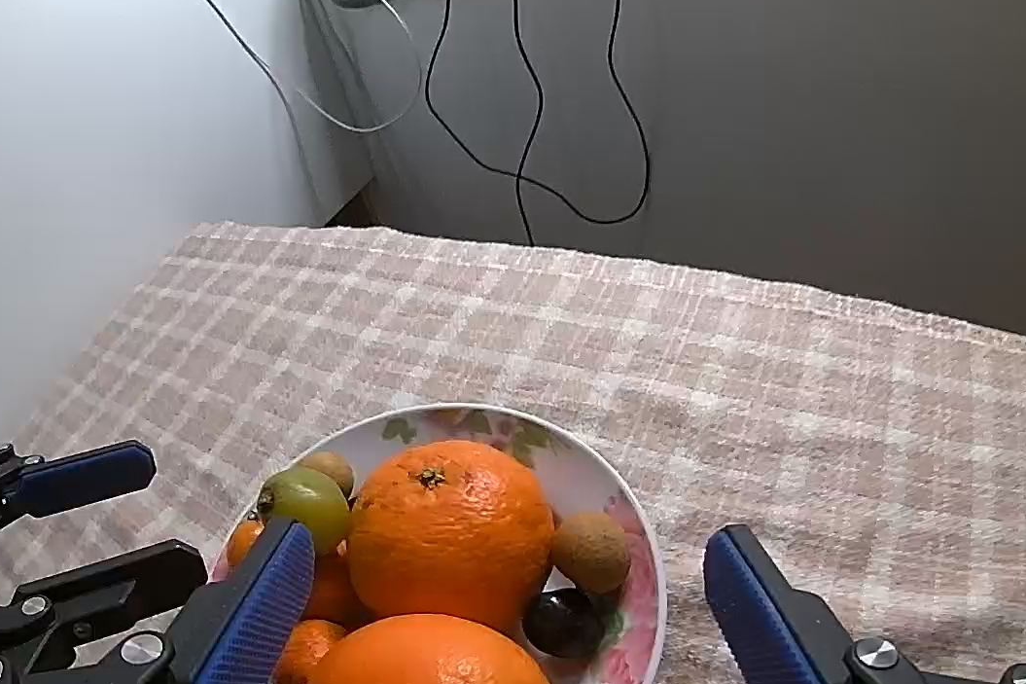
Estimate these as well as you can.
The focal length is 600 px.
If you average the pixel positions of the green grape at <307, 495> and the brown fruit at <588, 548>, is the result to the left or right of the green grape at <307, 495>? right
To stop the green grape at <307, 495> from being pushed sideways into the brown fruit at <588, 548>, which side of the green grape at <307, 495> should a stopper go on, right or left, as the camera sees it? right
